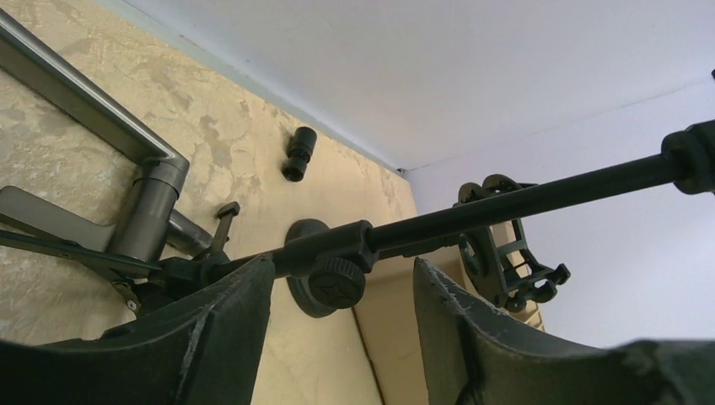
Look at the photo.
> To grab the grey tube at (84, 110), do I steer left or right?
left
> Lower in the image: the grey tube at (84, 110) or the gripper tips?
the gripper tips
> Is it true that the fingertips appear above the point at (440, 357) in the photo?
yes
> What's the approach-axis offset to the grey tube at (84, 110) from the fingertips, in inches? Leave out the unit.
3.8
